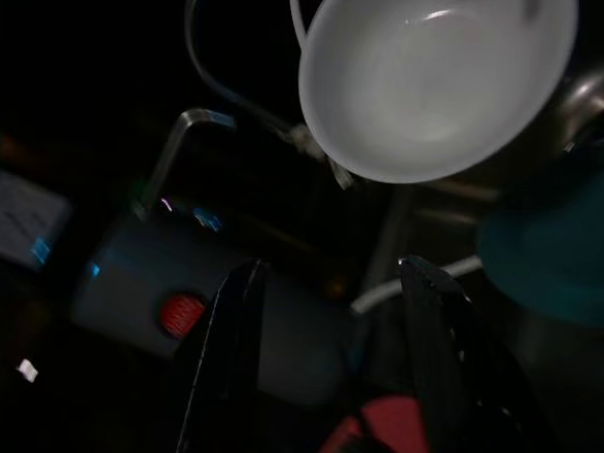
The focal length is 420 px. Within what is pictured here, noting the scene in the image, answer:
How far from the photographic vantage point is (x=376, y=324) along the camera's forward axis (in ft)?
1.433

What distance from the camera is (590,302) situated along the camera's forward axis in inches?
13.48

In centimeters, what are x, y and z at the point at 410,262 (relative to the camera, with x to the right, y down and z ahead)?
(2.7, 0.9, 10.4)

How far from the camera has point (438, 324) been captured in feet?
0.268

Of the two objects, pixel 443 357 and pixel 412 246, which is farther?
pixel 412 246

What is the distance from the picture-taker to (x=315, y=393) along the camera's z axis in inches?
15.57

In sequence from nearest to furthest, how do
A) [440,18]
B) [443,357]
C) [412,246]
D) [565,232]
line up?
[443,357], [440,18], [565,232], [412,246]

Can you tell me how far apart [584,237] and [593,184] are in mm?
54

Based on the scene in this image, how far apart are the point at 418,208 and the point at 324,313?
17.9cm

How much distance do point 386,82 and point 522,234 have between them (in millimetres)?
189

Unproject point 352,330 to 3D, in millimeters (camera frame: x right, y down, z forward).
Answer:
(51, 107, 428)

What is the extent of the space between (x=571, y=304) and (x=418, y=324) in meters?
0.329

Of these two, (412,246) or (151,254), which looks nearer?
(151,254)

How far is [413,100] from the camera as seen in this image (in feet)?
0.747

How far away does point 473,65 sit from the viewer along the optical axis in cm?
21.2

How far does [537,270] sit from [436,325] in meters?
0.321

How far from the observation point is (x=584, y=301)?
34.4cm

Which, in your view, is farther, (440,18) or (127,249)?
(127,249)

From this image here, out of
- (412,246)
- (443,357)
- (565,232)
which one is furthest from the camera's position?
(412,246)

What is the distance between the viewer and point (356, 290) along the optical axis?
493mm

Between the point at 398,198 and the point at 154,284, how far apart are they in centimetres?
30.7

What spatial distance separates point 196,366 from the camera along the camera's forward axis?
70 mm

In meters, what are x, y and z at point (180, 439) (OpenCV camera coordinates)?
(-0.018, 0.031, 0.061)
